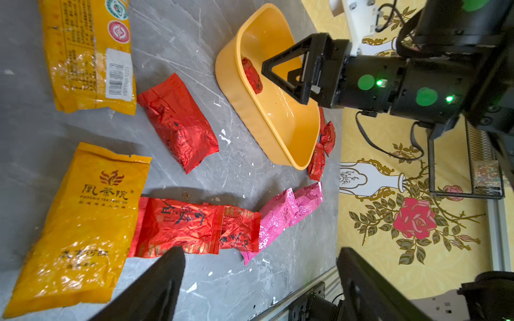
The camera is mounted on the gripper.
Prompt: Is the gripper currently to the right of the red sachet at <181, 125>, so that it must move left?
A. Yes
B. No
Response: A

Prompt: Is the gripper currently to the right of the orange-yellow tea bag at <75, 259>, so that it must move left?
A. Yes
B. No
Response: A

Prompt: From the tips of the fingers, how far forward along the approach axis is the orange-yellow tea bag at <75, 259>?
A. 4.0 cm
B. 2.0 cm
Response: B

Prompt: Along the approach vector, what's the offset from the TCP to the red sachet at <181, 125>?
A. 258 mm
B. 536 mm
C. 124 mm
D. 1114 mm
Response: C

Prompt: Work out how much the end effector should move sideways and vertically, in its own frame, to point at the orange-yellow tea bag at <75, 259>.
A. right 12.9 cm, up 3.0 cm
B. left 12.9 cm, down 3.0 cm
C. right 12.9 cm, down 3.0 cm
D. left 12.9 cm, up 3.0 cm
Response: B

